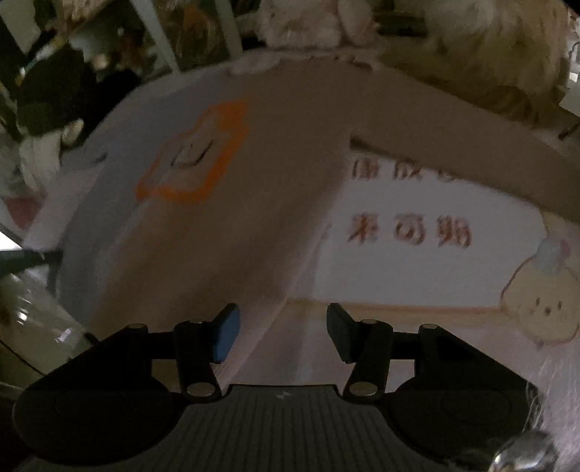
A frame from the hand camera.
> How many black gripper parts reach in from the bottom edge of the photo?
There are two black gripper parts at the bottom edge.
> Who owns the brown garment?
The photo can't show who owns the garment, so I can't tell.
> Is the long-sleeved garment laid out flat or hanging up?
The garment is laid out flat on the surface.
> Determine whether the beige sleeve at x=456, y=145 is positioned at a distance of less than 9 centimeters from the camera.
No.
